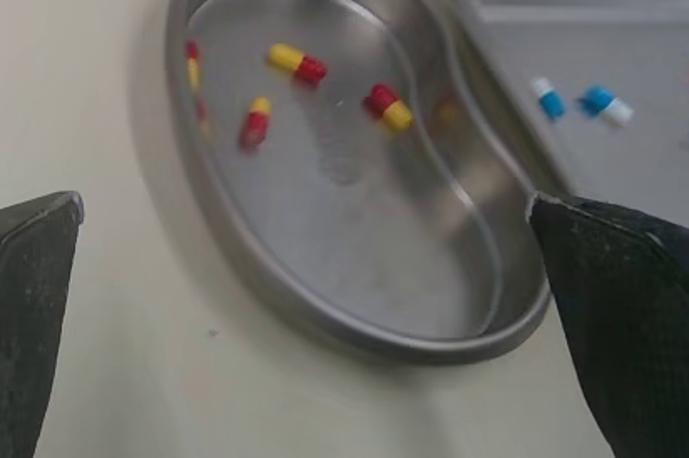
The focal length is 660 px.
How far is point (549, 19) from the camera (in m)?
0.332
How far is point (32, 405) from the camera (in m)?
0.080
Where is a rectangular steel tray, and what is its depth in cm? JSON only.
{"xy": [622, 24], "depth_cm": 35.2}
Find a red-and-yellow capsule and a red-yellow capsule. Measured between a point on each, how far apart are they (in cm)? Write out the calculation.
Red-and-yellow capsule: at (306, 67), depth ≈ 24.5 cm
Red-yellow capsule: at (255, 129), depth ≈ 22.3 cm
Offset across the image ≈ 3.1 cm
Depth offset = 24.5 − 22.3 = 2.2 cm
Straight-line distance = √(offset across the image² + depth offset²) = √(3.1² + 2.2²) = 3.8 cm
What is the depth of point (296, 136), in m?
0.233
